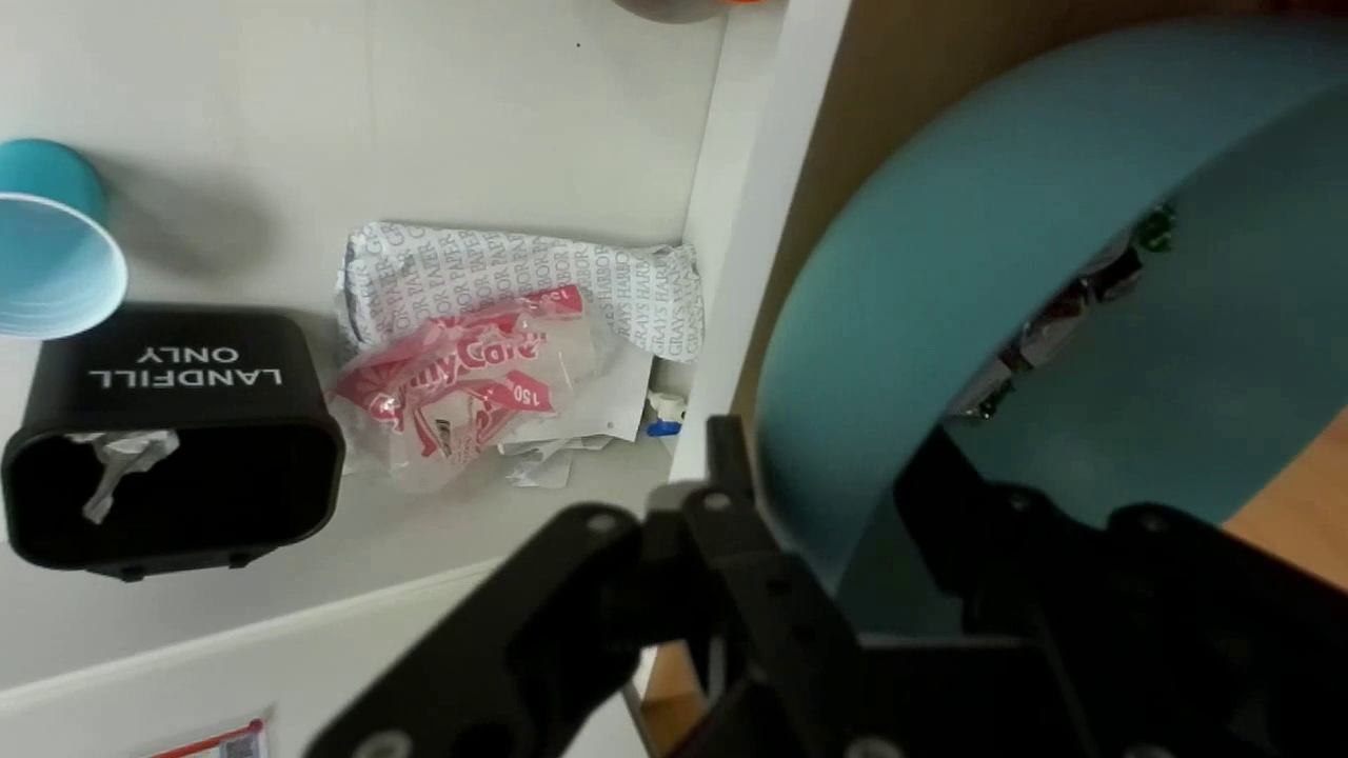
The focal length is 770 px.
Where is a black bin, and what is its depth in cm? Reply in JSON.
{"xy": [190, 370], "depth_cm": 54.0}
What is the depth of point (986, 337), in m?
0.115
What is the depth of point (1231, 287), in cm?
21.9
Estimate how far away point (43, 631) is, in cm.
61.3
